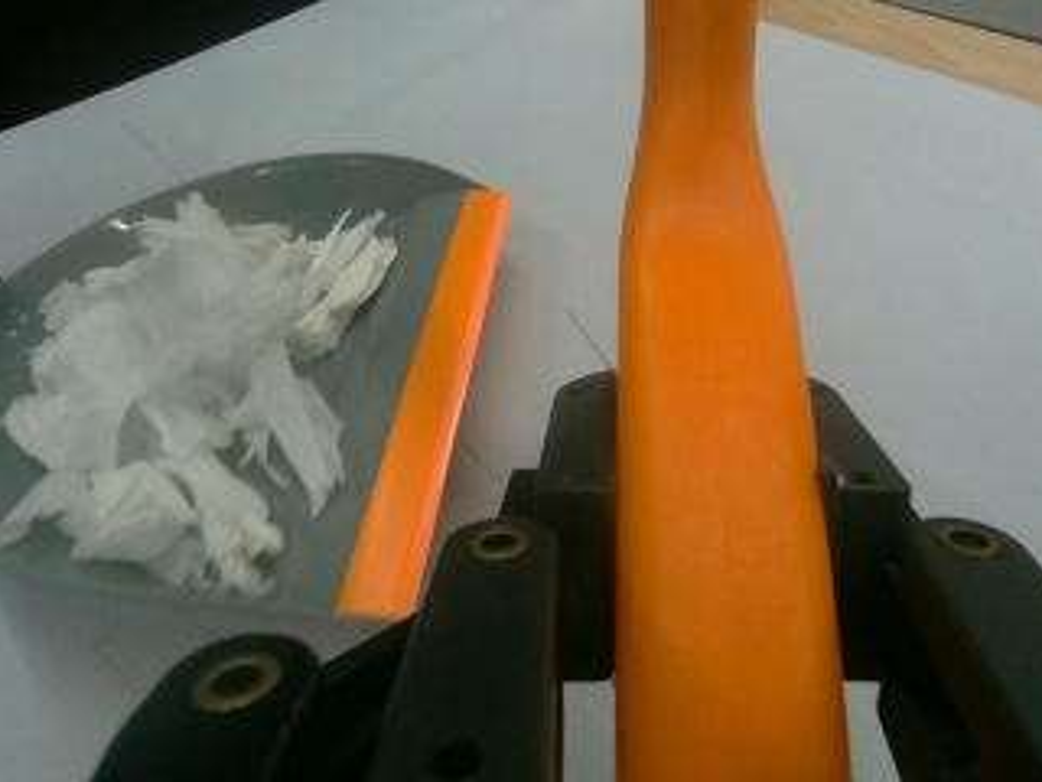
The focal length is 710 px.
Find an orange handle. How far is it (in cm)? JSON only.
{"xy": [731, 692], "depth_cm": 6.8}
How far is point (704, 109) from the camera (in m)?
0.101
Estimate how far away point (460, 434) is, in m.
0.236
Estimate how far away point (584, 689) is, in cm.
18.3
